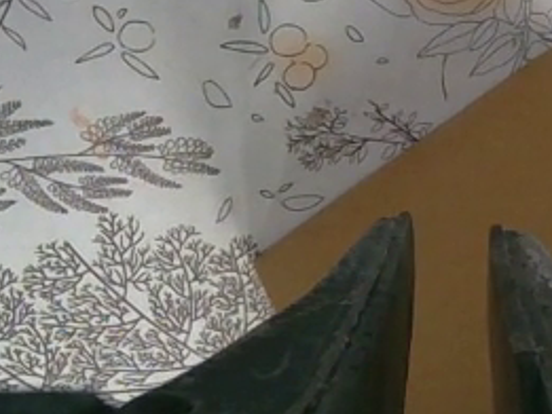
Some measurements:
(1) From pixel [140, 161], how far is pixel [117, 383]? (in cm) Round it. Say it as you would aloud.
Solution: six centimetres
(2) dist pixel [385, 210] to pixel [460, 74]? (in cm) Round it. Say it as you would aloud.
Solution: five centimetres
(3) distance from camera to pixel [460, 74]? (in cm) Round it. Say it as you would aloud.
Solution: twenty-five centimetres
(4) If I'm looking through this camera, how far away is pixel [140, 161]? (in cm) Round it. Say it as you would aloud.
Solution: twenty-four centimetres
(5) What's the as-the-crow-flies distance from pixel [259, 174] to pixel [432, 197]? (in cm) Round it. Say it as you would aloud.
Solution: five centimetres
